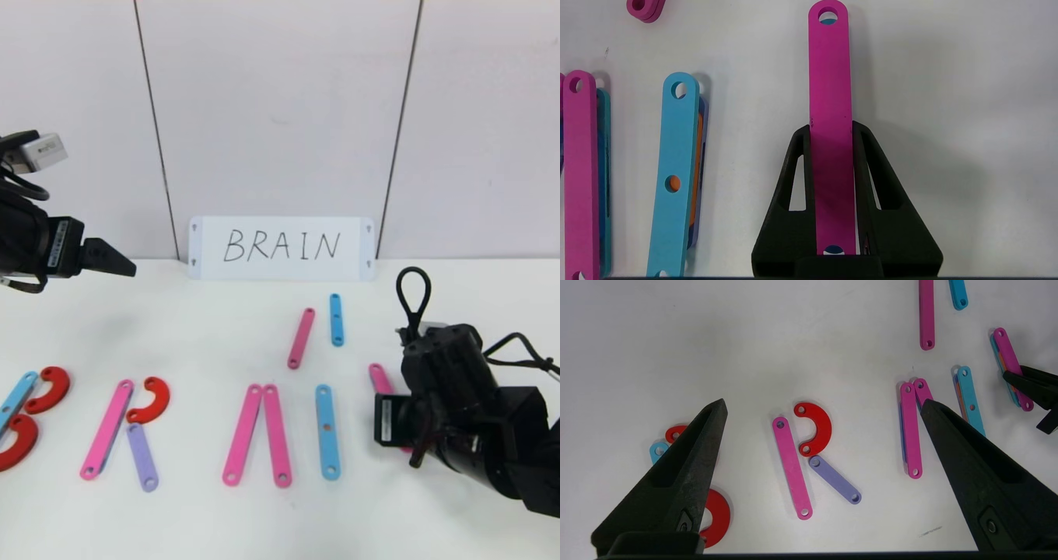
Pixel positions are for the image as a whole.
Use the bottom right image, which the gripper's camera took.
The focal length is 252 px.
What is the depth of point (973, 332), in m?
0.366
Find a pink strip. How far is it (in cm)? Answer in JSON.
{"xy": [792, 468], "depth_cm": 30.7}
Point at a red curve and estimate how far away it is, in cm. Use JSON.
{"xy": [824, 429], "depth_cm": 32.0}
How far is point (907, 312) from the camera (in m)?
0.349
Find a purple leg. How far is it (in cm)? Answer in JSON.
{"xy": [835, 479], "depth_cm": 32.4}
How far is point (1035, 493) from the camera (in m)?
0.072
